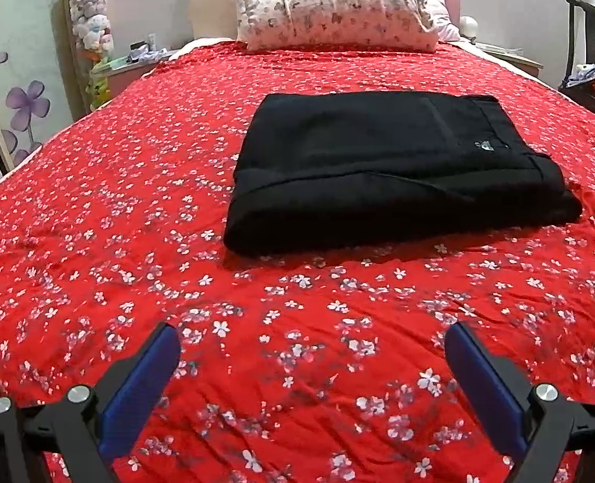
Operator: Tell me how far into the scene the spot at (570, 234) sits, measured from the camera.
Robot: 21.4 centimeters.
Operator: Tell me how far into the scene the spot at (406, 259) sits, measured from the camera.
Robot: 21.4 centimeters.
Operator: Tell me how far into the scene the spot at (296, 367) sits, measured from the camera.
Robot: 13.9 centimeters.
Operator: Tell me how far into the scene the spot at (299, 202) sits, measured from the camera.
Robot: 21.1 centimeters.
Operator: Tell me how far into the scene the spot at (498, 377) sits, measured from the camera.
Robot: 7.1 centimeters.
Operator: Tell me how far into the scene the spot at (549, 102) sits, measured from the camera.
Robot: 56.7 centimeters.
